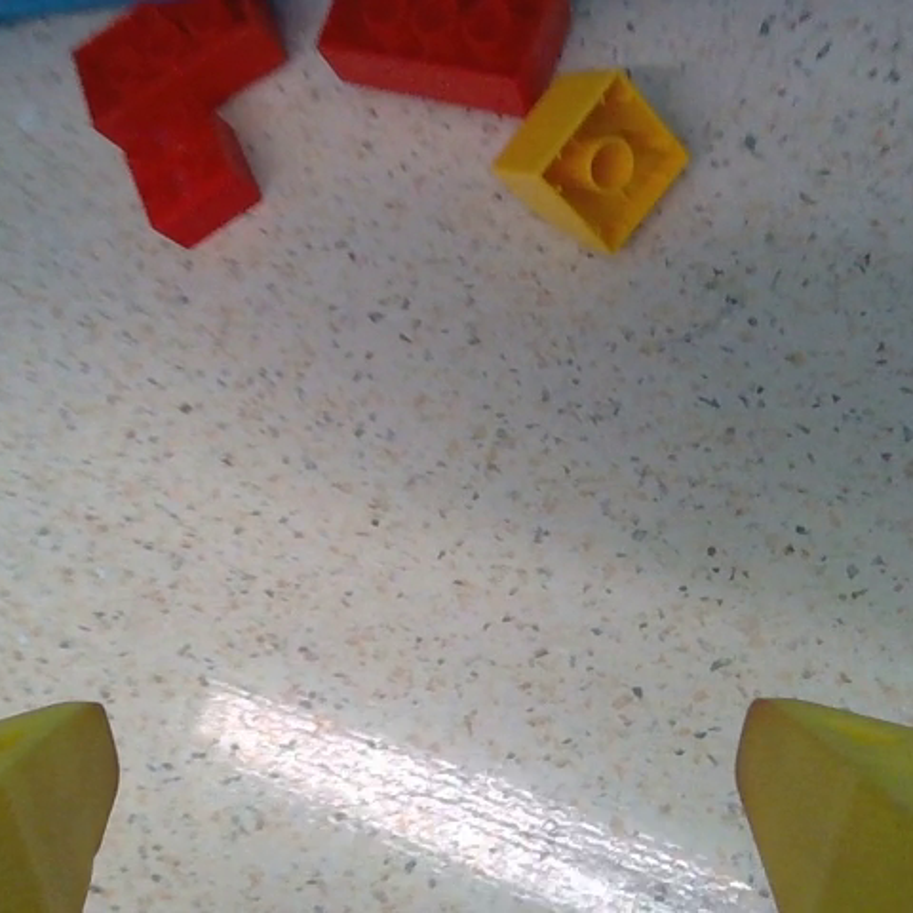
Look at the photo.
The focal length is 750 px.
### What is the true 3D distance from the yellow brick at (590, 160) to the small square red lego at (189, 166), in inches?
Estimated: 4.8 inches.

### Compared to 1 inch, is the small square red lego at (189, 166) wider? Yes or no?
Yes.

### Which is nearer in depth, the yellow brick at (590, 160) or the small square red lego at (189, 166)?
The yellow brick is nearer.

